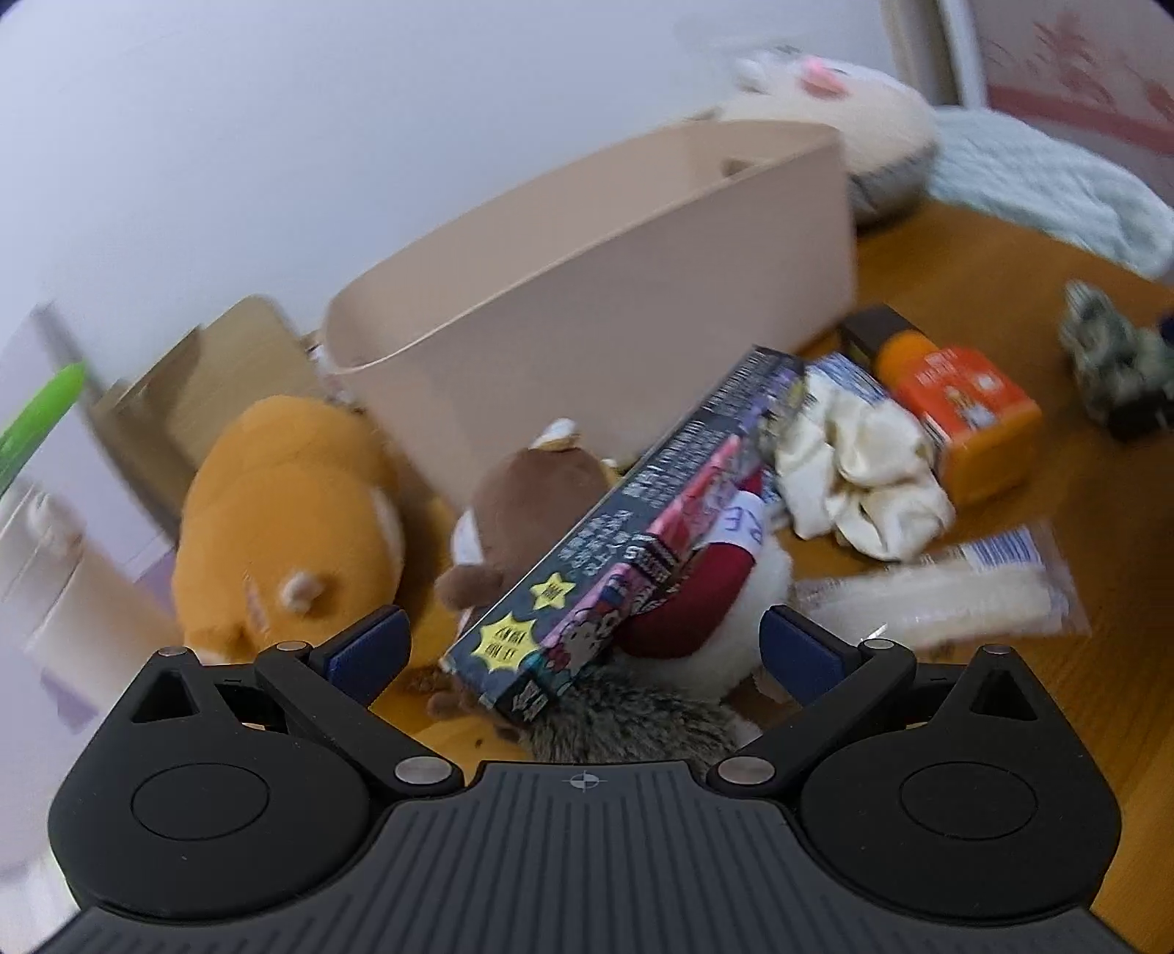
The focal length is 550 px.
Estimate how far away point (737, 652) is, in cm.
15.7
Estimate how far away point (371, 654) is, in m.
0.114
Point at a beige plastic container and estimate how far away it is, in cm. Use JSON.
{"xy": [605, 289], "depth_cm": 20.3}
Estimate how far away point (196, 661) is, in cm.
7.8
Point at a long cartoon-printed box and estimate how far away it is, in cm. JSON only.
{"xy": [519, 657], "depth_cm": 13.4}
